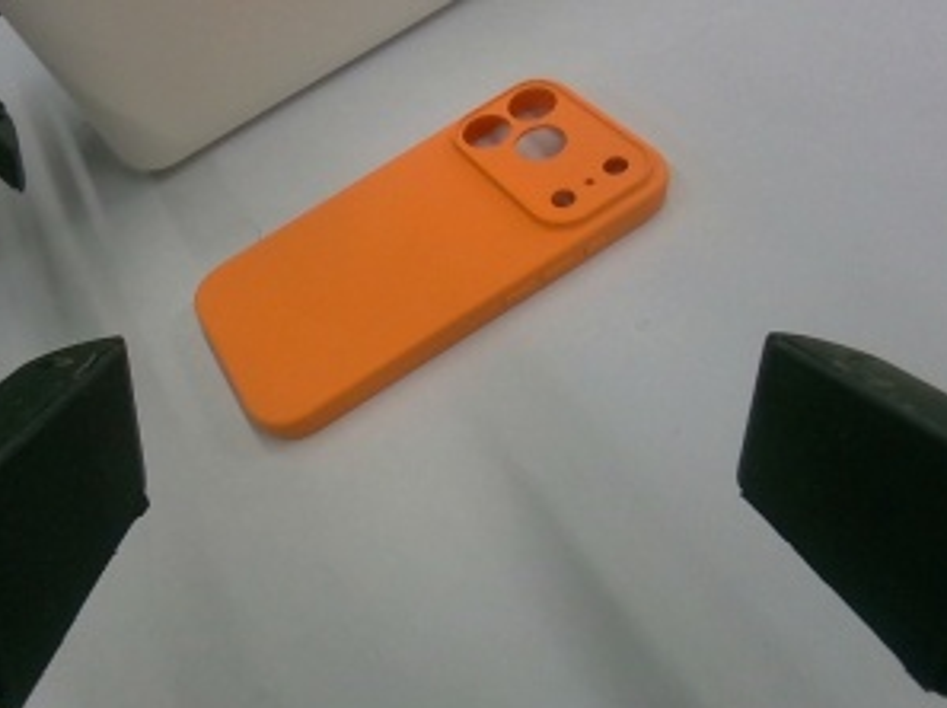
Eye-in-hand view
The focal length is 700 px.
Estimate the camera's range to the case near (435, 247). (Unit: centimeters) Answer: approximately 22.1cm
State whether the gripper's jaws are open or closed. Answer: Open
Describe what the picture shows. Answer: An orange phone case with camera cutouts lies on a white cloth-like surface between two dark gripper jaws, with part of a beige object at the top left.
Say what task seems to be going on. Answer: The open gripper seems to be approaching an orange phone case, perhaps to pick it up.
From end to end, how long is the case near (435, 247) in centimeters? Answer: approximately 14.9cm
